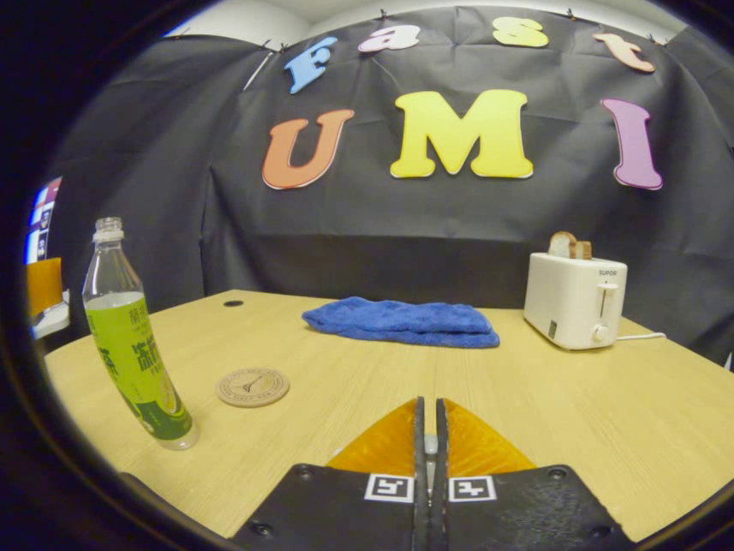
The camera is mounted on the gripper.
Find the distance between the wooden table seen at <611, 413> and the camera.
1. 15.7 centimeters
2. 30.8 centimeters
1
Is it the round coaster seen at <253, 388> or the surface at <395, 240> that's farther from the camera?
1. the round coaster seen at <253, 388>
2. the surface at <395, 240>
2
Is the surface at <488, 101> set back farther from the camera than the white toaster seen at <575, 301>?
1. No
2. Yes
2
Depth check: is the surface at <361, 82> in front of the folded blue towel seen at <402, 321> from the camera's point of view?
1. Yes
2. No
2
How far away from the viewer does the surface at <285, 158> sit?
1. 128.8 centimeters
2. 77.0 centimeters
2
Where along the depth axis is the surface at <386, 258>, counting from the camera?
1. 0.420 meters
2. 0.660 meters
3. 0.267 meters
2
